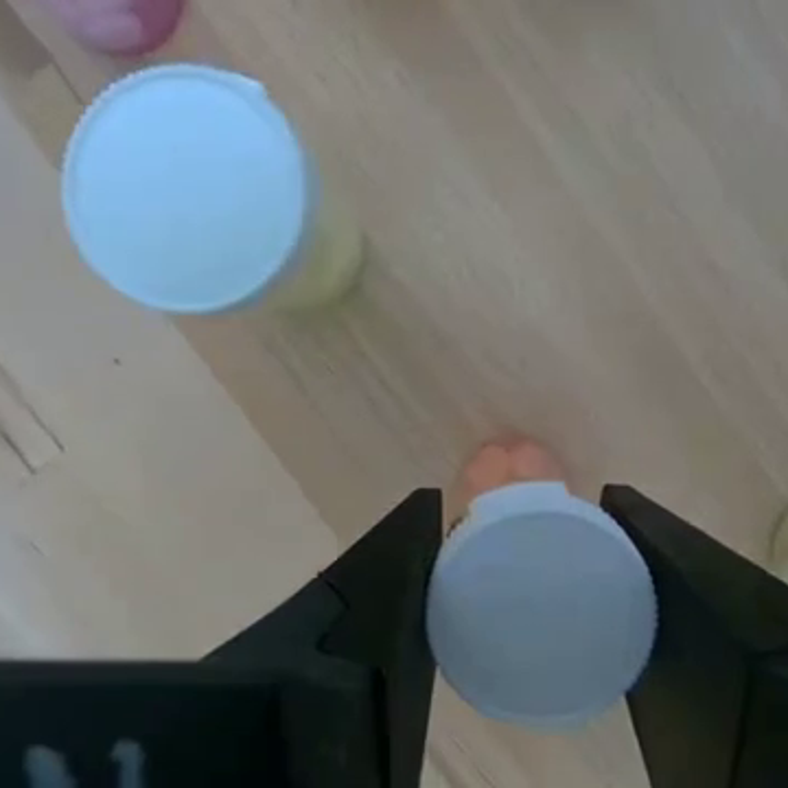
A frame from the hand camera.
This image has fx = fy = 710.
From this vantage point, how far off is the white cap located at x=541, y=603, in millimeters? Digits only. 80
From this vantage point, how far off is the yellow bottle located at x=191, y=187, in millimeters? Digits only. 76
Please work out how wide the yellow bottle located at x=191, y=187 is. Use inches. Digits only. 1.0
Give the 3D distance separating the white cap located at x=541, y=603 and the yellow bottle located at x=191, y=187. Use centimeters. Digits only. 6.0
